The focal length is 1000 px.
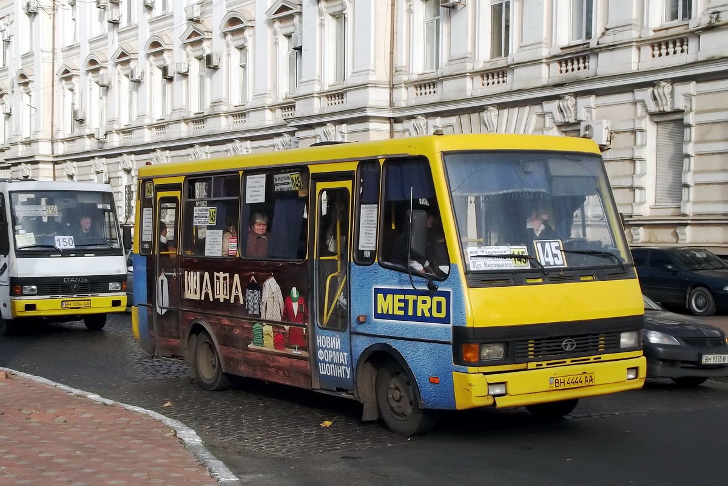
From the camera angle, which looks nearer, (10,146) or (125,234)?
(125,234)

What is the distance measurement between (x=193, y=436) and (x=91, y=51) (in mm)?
38809

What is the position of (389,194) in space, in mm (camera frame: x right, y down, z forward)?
(221, -424, 8766)

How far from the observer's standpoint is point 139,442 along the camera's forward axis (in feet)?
26.6

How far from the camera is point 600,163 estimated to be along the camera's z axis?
909cm

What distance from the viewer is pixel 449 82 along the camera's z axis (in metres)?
26.1

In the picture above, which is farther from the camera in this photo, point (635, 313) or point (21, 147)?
point (21, 147)

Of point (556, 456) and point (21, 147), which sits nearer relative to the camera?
point (556, 456)

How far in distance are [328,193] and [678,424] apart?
3.90 m

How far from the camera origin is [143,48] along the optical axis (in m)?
40.0

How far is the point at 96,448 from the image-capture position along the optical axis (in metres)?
7.81

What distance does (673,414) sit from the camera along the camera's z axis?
32.1 feet

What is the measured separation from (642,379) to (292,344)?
3375 mm

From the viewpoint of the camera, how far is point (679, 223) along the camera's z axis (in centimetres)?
2123

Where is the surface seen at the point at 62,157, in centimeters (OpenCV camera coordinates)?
(-1436, -408, 4741)

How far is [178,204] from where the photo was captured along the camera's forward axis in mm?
12156

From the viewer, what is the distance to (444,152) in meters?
8.30

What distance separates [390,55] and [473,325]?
2109 centimetres

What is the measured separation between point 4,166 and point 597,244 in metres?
48.1

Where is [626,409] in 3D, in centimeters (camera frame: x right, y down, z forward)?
(267, 169, 1011)

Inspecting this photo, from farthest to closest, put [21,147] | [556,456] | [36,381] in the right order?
[21,147]
[36,381]
[556,456]

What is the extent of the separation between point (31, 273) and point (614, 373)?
11883 mm

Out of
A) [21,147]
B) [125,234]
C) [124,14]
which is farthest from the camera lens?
[21,147]
